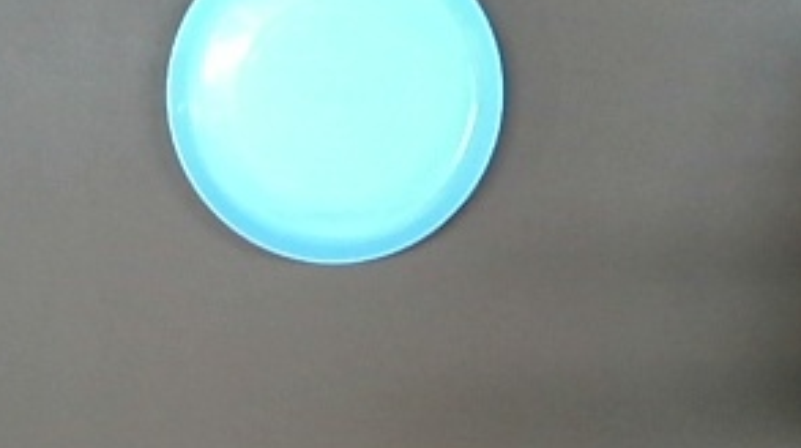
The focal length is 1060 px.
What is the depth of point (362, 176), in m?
0.603
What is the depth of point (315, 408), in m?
0.632
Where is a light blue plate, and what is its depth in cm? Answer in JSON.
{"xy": [334, 61], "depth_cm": 59.2}
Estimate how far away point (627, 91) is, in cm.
59.9
